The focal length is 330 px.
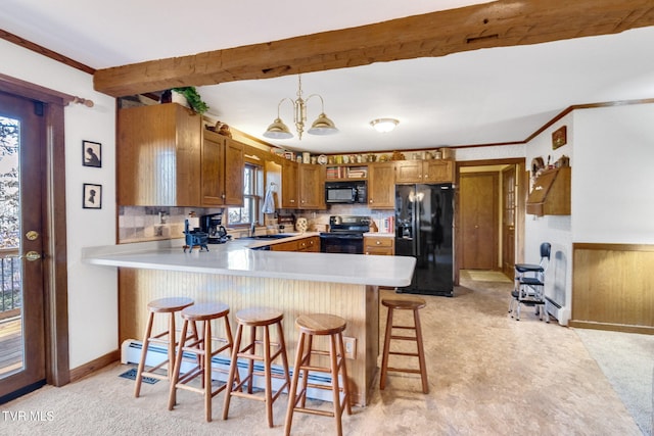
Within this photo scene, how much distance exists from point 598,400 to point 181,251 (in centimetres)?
328

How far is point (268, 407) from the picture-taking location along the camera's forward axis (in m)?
1.89

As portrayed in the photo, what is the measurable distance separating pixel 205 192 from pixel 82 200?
964 millimetres

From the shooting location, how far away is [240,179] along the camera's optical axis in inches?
149

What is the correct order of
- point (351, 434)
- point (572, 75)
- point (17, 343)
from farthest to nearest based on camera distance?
point (572, 75)
point (17, 343)
point (351, 434)

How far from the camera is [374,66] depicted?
8.14 ft

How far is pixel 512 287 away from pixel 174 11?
5.78 meters

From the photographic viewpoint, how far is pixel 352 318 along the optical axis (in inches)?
83.0

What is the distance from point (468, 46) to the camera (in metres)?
1.81

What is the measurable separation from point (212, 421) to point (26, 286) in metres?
1.55

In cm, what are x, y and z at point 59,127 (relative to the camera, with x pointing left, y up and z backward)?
(186, 63, -230)

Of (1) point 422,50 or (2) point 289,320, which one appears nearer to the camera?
(1) point 422,50

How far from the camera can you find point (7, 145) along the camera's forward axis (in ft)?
6.97

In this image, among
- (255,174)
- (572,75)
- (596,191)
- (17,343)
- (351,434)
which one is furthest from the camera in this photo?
(255,174)

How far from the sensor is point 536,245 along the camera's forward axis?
457 cm

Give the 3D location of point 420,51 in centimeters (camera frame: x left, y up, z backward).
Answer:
(-53, 94, -187)

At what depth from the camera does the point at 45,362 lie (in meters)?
2.31

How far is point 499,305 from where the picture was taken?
4.36m

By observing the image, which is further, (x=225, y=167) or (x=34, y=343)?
(x=225, y=167)

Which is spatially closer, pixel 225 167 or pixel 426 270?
pixel 225 167

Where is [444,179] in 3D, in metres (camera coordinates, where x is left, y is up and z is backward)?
(-1.83, 0.61, -5.18)

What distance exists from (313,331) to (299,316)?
0.34 metres

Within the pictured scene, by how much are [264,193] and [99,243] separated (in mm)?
2432
